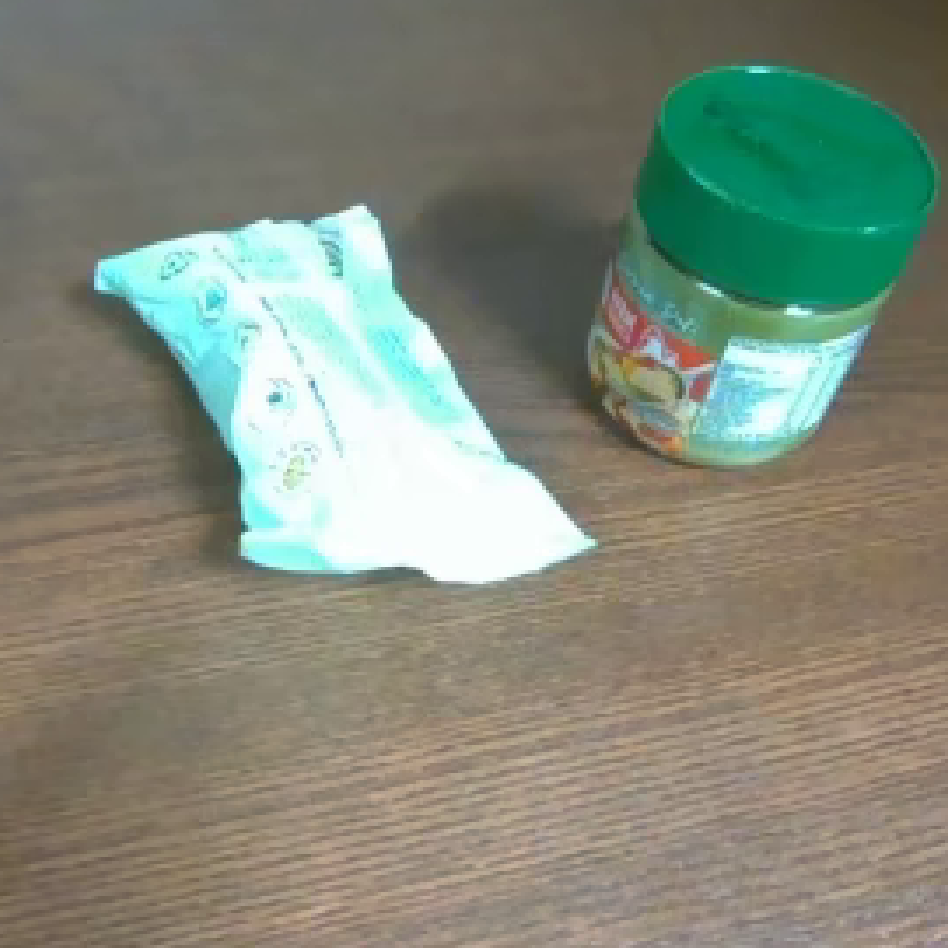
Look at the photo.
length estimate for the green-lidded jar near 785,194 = 99 mm.
